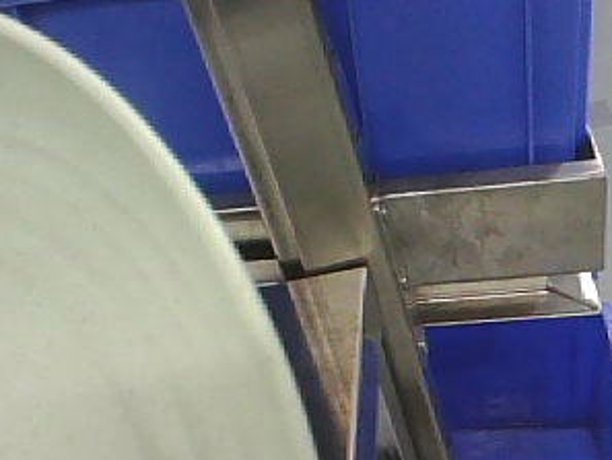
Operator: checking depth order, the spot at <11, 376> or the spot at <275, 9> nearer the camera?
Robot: The spot at <11, 376>.
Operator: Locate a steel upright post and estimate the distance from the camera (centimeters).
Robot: <268, 110>, 56 cm
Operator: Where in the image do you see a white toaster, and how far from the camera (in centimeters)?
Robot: Can't see any white toaster.
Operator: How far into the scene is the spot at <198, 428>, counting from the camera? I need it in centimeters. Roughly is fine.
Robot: 14 cm.
